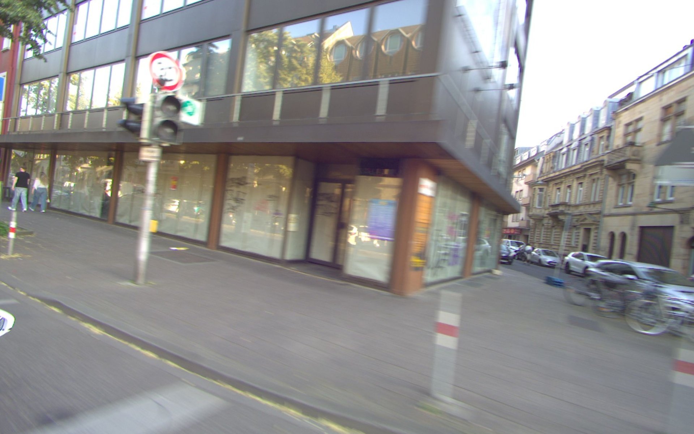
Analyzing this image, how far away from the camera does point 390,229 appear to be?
25.1ft

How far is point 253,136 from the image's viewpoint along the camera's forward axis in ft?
26.2

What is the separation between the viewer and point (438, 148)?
6216 millimetres

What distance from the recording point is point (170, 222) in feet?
38.8

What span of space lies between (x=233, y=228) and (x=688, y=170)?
9898 millimetres

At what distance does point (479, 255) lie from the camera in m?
13.1

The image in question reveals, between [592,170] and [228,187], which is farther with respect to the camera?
[592,170]

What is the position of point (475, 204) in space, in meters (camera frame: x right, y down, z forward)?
(4.11, -0.68, 11.59)

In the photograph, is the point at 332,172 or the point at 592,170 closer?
the point at 332,172

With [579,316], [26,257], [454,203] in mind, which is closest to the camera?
[26,257]

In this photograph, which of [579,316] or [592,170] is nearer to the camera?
[579,316]

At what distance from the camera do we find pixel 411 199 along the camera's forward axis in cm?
738

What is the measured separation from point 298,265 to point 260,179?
97.1 inches

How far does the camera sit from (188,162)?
37.6 feet

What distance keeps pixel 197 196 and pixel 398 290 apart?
7183 millimetres

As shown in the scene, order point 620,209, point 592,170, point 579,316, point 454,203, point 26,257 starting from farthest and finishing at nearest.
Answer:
point 592,170 > point 620,209 > point 454,203 > point 579,316 > point 26,257

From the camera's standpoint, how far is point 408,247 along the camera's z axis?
24.1 ft

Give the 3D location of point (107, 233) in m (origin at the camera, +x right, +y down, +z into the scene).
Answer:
(-7.84, 0.22, 11.58)

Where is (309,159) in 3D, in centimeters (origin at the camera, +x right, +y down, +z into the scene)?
(-103, -170, 937)

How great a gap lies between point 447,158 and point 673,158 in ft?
12.0

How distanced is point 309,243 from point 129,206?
7841mm

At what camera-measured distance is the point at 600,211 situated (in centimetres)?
2979

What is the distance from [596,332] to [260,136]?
25.5 ft
